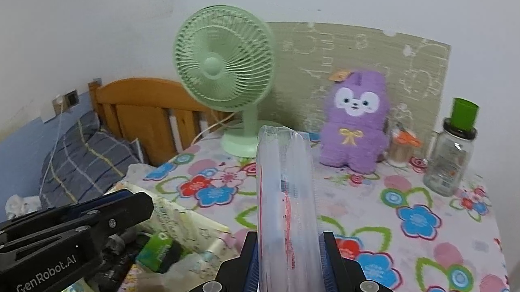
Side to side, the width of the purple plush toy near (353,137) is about 11.9 cm.
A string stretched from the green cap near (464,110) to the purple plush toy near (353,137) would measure 22.2 cm.
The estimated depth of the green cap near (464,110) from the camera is 34.6 cm.
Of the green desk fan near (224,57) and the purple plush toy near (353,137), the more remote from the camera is the purple plush toy.
